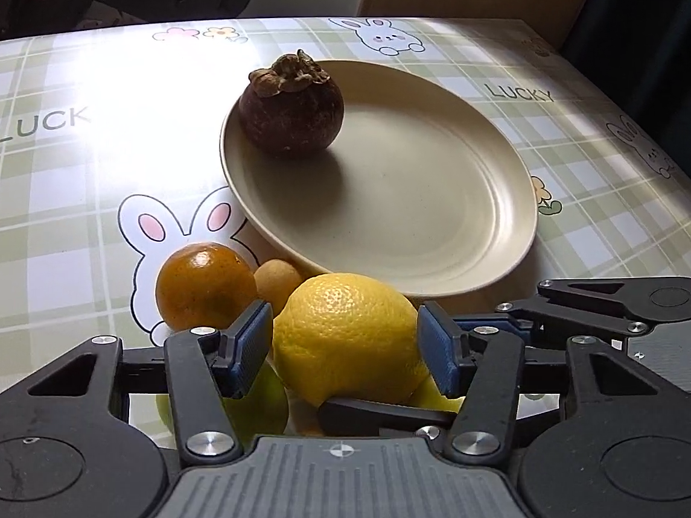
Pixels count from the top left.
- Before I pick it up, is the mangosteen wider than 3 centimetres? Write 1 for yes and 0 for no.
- 1
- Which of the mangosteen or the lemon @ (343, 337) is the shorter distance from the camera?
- the lemon
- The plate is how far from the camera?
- 26.6 centimetres
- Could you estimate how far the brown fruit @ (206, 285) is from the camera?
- 16.0 centimetres
